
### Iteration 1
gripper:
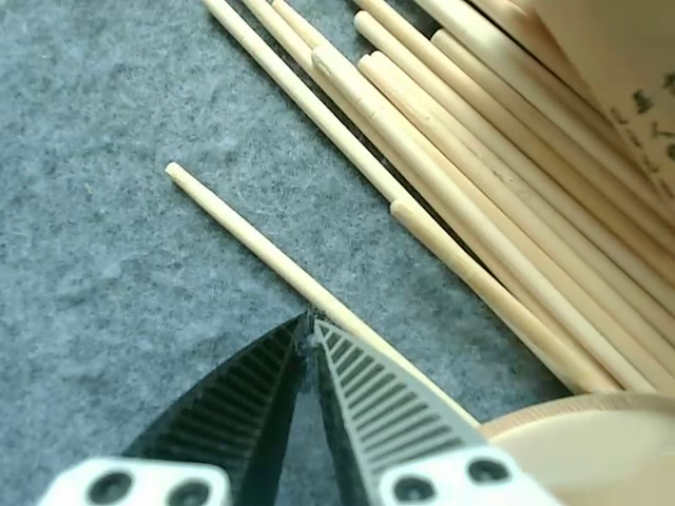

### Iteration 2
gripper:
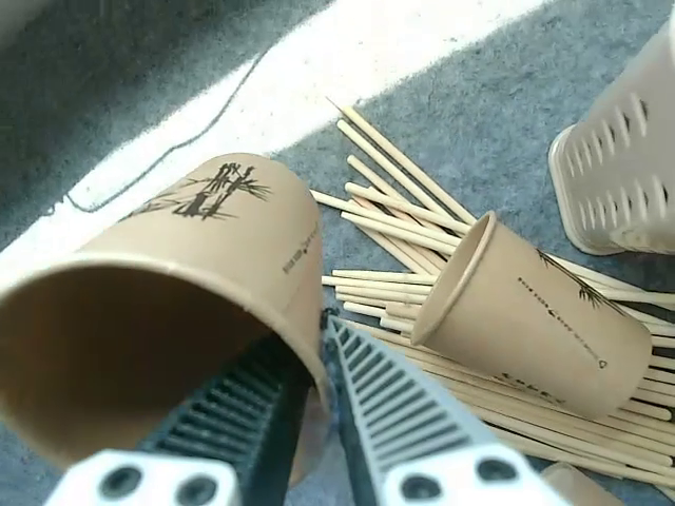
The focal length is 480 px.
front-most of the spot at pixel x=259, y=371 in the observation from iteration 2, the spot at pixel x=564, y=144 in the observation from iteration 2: spot at pixel x=259, y=371 in the observation from iteration 2
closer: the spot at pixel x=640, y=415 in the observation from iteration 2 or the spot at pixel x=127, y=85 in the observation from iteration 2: spot at pixel x=640, y=415 in the observation from iteration 2
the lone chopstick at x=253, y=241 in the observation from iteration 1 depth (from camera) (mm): 136
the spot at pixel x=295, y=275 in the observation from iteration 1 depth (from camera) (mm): 134
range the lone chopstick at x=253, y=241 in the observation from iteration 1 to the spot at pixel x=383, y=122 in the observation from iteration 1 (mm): 50
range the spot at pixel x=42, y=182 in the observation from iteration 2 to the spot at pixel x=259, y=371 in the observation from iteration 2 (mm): 332
